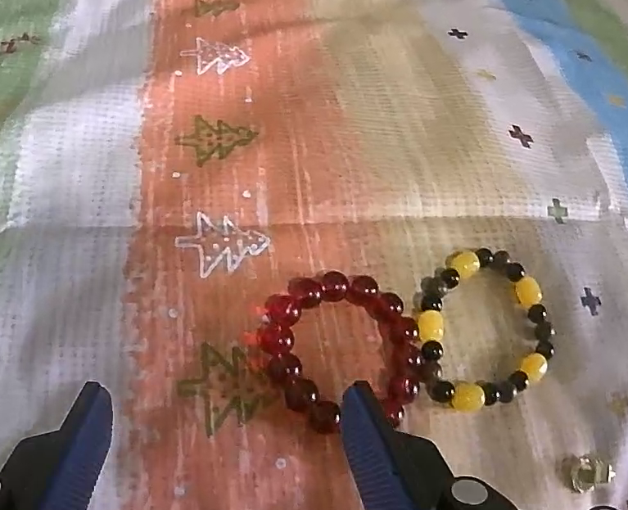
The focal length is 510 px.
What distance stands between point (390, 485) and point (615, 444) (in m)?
0.187

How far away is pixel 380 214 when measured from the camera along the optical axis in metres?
0.246

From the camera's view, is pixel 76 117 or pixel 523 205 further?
pixel 523 205

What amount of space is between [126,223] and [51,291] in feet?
0.153

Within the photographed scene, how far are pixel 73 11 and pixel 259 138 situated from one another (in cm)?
18.5

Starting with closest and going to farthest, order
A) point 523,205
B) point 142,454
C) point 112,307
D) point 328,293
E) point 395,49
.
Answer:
point 142,454, point 112,307, point 328,293, point 523,205, point 395,49

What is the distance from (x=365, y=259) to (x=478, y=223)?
6.9 cm

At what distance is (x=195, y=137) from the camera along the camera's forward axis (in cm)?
25.3

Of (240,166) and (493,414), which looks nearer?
(493,414)

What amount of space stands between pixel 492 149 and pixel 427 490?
0.808 ft

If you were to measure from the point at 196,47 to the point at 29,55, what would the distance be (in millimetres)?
111

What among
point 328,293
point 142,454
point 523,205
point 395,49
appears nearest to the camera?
point 142,454

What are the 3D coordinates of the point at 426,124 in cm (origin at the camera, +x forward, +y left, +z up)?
(28.7, -6.9, 7.7)

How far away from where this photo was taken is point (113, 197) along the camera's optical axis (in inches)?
8.82

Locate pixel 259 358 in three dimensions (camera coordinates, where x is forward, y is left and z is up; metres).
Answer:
(0.198, 0.021, -0.041)

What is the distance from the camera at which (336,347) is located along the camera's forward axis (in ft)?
0.670

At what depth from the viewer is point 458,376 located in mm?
209

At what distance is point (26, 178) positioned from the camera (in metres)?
0.219

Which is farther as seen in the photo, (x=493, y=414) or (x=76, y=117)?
(x=76, y=117)

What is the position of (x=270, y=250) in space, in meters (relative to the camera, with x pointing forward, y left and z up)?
(0.225, 0.019, 0.002)

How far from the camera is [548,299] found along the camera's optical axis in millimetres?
237

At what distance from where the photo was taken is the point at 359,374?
0.652ft

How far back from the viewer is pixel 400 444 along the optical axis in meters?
0.092
